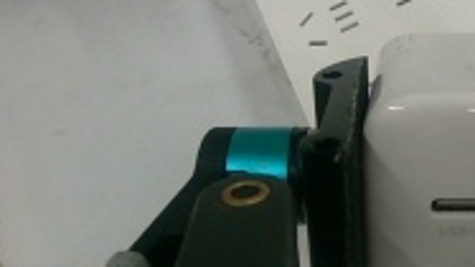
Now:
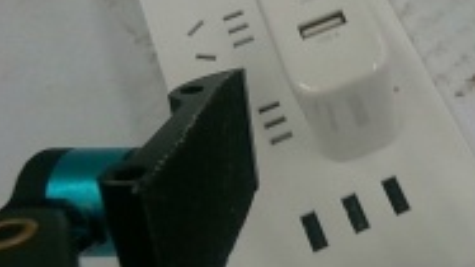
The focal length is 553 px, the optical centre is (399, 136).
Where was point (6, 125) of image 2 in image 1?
[146, 121]
